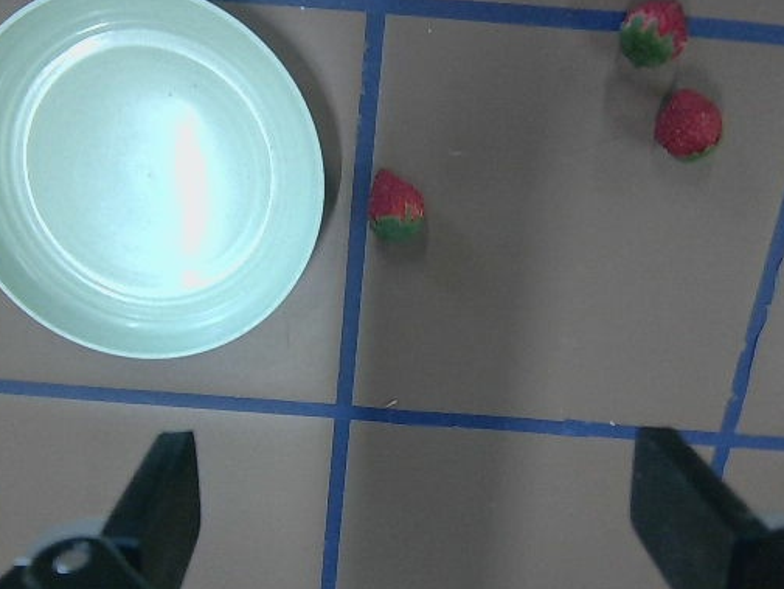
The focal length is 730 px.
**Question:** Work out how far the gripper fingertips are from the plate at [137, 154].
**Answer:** 0.29 meters

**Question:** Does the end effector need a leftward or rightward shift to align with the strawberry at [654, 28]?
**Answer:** Right

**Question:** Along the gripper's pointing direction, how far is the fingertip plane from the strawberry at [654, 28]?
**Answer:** 0.22 meters

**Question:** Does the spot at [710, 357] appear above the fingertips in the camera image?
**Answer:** Yes

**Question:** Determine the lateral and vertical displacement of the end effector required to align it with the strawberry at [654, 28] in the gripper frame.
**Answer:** Right: 0.12 meters / up: 0.11 meters

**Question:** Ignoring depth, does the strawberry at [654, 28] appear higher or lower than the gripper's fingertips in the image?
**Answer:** Higher

